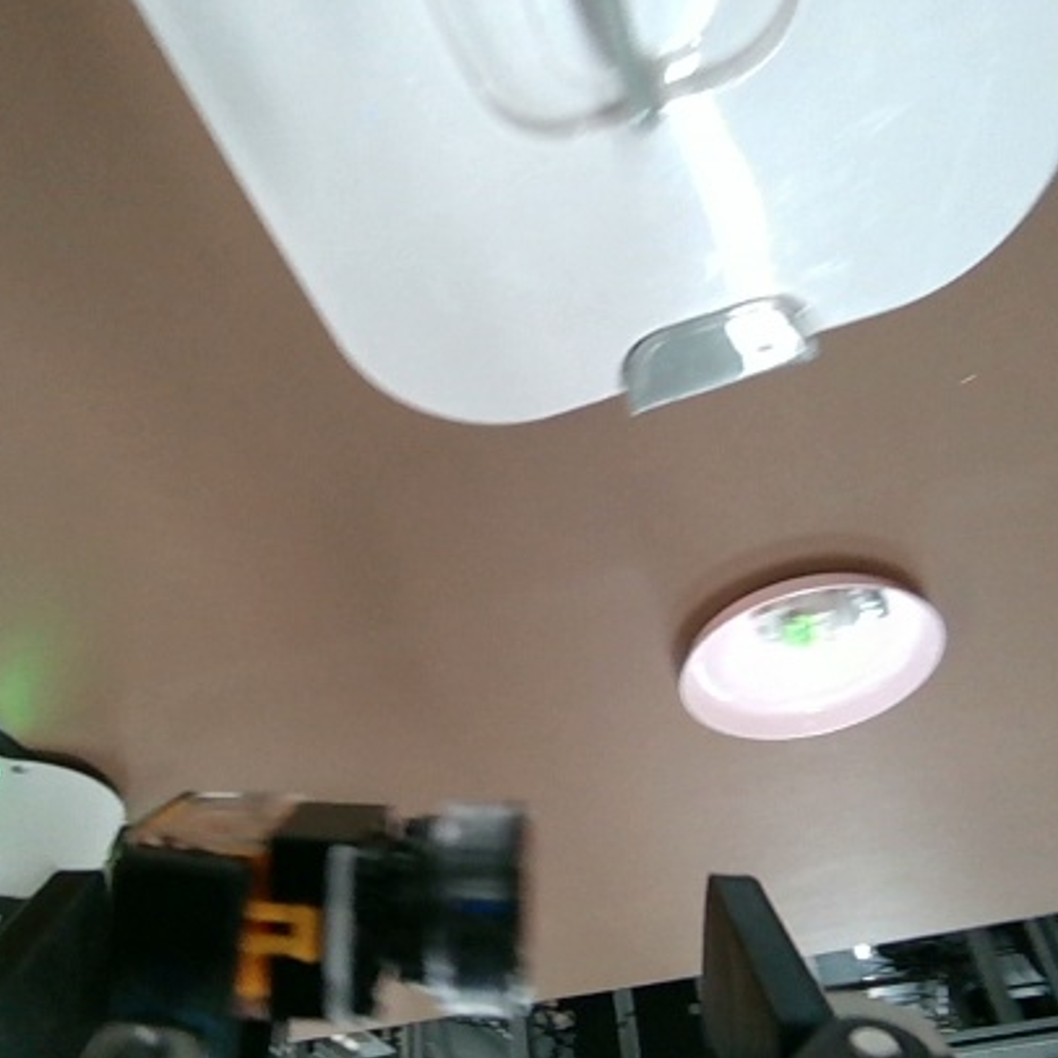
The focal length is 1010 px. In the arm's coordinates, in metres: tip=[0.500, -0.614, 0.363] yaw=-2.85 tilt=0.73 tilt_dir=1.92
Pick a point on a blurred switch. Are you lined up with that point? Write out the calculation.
Blurred switch: at (384, 905)
Spot straight below the gripper: (406, 929)
Offset right in the picture ≈ -0.003 m
Offset up in the picture ≈ 0.006 m
Picture right, in the arm's axes = (cos(yaw), sin(yaw)) = (cos(-2.85), sin(-2.85)) = (-0.958, -0.287)
Picture up, in the arm's axes = (-sin(yaw), cos(yaw)) = (0.287, -0.958)
Move = offset right × picture right + offset up × picture up = -0.003 × (-0.958, -0.287) + 0.006 × (0.287, -0.958) = (0.005, -0.005) m
New position = tip + move = (0.500, -0.614) + (0.005, -0.005) = (0.505, -0.619) m
Distance to move = √(0.005² + (-0.005)²) = 0.007 m
Lined up (within 0.02 m)? 0.007 < 0.02, so yes
